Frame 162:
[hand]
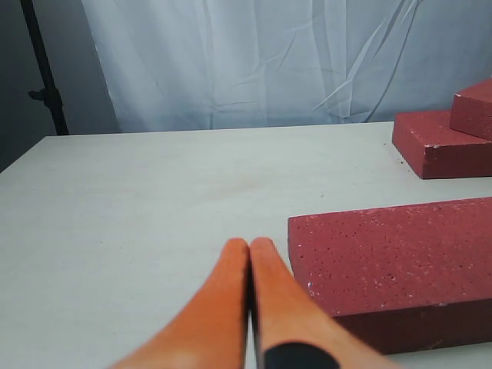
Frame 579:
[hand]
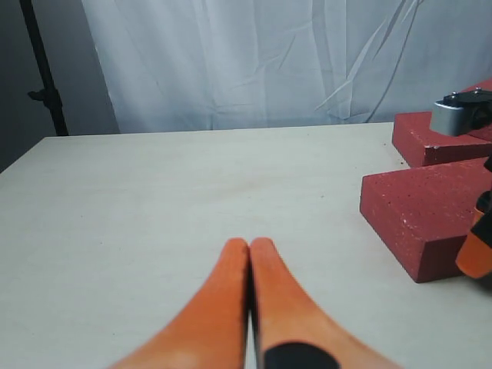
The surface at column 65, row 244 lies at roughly 0.440 metres from the camera.
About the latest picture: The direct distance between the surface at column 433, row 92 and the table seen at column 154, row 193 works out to 0.561 metres.
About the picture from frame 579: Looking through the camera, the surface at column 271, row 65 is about 0.703 metres away.
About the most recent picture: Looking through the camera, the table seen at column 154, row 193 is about 0.528 metres away.
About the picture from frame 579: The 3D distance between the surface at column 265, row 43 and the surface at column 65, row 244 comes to 0.464 metres.
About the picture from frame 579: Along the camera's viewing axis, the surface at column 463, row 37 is 0.686 metres out.
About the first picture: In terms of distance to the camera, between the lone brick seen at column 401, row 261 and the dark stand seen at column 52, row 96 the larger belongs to the dark stand.
